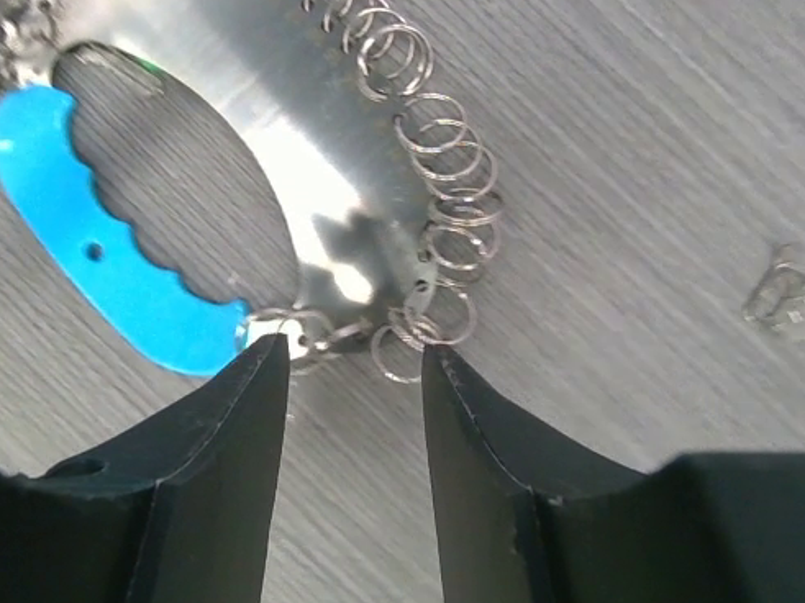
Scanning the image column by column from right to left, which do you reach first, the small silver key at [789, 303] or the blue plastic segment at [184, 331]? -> the small silver key
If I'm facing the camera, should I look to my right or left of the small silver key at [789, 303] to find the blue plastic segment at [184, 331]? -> right
